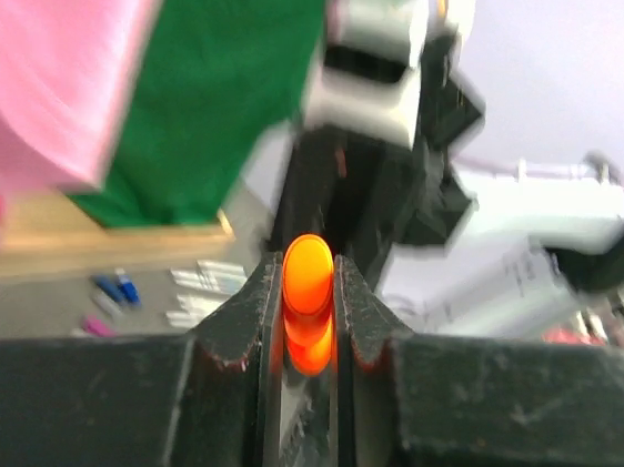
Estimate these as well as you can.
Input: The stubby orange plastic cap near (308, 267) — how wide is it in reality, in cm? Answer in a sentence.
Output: The estimated width of the stubby orange plastic cap near (308, 267) is 1.4 cm.
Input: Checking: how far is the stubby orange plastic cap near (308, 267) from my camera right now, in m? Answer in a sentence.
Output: Measured from the camera, the stubby orange plastic cap near (308, 267) is 0.127 m away.
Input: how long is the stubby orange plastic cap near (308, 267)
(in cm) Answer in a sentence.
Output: The object referred to as the stubby orange plastic cap near (308, 267) is roughly 2.5 cm long.
